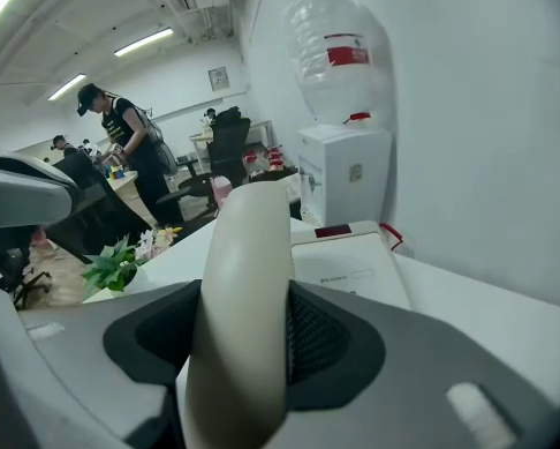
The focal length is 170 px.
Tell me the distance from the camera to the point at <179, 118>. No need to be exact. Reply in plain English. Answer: 349 centimeters, roughly.
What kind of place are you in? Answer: You are in an indoor room that looks like an office or workshop, with white walls, desks and office chairs.
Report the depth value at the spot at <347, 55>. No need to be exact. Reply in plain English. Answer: It's roughly 38 centimeters from the lens.
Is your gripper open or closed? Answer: Closed around an object
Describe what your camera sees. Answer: Your gripper is holding a long, smooth, off-white object above a white table, with flowers, a water dispenser with a large clear bottle, office chairs and a standing person in a black cap in the background.
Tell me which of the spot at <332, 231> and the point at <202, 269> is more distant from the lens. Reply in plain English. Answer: The point at <202, 269> is deeper.
